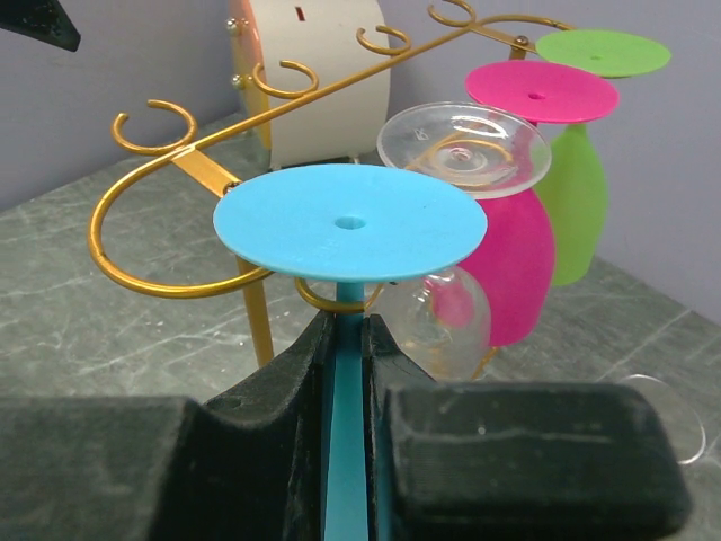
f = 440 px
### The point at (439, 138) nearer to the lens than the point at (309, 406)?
No.

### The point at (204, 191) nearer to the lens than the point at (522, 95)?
No.

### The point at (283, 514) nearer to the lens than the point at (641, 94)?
Yes.

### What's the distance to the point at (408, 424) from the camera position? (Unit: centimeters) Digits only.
3.3

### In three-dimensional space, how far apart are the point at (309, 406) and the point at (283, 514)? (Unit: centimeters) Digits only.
2.2

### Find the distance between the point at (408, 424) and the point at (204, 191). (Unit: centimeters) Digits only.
69.2

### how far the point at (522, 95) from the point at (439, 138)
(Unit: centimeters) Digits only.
6.7

